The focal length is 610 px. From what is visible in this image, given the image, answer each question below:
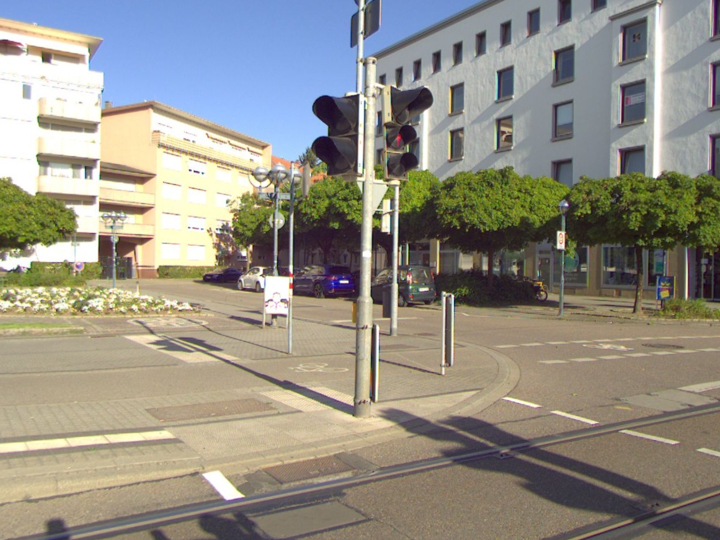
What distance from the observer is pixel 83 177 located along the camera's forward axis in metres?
45.1

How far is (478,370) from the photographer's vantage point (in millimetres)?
9040

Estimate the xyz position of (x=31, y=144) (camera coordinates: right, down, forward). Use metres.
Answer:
(-24.72, -9.06, 44.23)

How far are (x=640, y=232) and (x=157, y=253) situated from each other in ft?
146

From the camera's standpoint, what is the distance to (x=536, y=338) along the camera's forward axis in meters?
13.4

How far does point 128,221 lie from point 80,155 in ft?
27.8

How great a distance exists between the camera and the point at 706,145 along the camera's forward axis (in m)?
28.6

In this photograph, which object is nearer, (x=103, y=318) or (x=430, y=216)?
(x=103, y=318)

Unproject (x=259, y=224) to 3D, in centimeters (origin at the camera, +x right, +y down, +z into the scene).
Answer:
(-639, -280, 3817)

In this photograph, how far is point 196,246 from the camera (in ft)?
203

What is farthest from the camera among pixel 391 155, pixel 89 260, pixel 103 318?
pixel 89 260

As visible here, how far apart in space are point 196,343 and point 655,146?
26876 mm

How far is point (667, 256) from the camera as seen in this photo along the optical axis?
29.9 m

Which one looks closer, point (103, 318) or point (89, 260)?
point (103, 318)

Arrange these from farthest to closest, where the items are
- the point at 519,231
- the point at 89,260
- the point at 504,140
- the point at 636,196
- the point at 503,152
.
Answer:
the point at 89,260
the point at 504,140
the point at 503,152
the point at 519,231
the point at 636,196

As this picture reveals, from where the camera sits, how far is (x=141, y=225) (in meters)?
54.5

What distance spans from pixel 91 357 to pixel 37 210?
80.2ft

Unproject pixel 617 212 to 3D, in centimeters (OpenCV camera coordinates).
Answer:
(836, -182, 2051)

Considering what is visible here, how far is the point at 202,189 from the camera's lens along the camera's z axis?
62441mm

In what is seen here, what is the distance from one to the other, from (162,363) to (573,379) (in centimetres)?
583

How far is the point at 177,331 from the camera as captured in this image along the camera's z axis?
516 inches

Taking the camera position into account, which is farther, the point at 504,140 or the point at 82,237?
the point at 82,237

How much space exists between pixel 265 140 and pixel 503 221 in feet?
177
